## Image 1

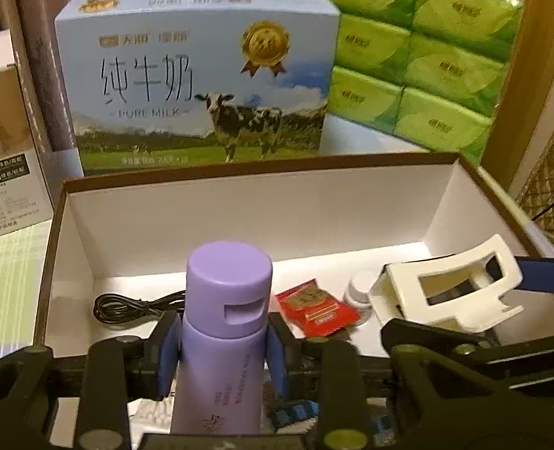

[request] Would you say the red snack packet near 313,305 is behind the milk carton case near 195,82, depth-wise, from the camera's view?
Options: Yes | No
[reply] No
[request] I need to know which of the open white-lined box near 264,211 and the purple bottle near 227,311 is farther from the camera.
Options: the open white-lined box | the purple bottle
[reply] the open white-lined box
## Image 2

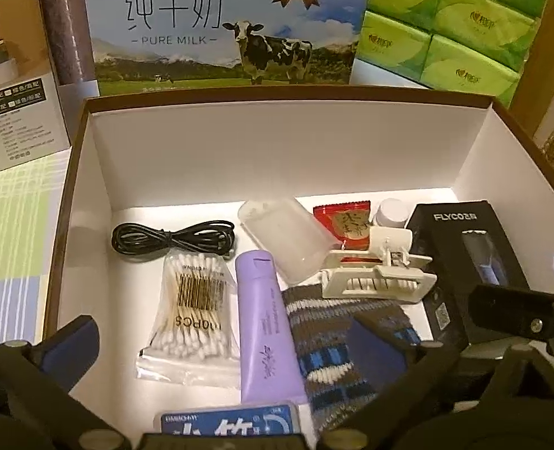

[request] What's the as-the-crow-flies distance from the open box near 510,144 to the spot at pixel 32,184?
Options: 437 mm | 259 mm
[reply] 437 mm
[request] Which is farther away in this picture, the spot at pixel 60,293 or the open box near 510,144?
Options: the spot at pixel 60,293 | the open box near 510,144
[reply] the open box near 510,144
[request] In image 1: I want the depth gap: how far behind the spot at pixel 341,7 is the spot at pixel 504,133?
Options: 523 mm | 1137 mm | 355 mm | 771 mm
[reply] 355 mm
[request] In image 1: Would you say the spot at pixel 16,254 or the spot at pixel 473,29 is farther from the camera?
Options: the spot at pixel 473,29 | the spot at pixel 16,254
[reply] the spot at pixel 473,29
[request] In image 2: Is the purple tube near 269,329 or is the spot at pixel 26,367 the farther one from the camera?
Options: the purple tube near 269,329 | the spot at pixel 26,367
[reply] the purple tube near 269,329
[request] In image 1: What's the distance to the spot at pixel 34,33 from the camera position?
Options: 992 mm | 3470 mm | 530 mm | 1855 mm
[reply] 992 mm
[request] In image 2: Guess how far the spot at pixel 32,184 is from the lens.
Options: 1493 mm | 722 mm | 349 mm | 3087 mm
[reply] 349 mm
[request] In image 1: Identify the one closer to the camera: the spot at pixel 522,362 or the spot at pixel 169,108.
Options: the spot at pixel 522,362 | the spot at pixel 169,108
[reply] the spot at pixel 522,362
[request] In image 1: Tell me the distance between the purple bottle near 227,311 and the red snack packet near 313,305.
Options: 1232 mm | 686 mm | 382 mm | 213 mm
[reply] 213 mm
